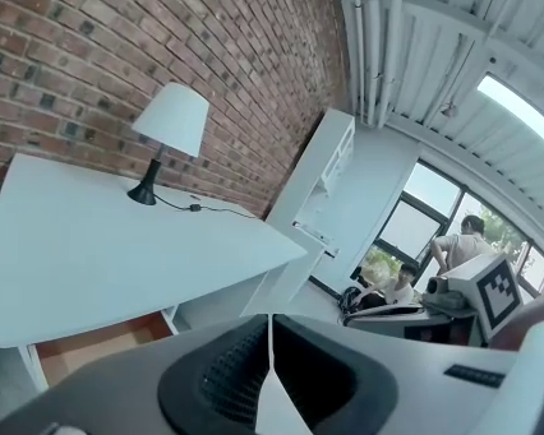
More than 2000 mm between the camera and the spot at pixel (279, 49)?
no
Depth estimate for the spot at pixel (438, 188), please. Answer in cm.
261.9 cm
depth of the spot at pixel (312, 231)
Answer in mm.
1928 mm
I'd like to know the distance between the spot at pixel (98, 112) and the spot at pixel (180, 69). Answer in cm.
34.3 cm
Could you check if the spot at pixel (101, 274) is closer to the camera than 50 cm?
yes
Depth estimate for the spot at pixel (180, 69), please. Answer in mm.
596 mm
